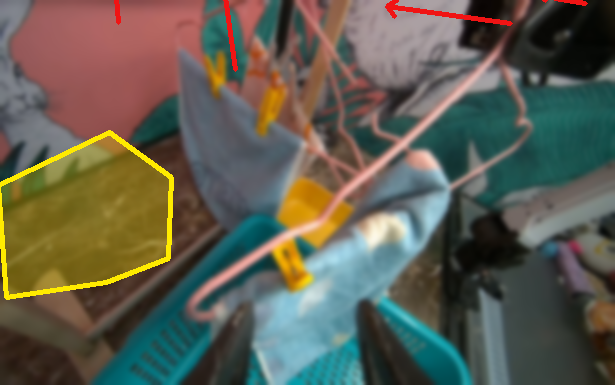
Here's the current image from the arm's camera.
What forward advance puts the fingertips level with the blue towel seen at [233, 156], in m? 0.255m
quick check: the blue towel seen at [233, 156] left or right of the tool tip left
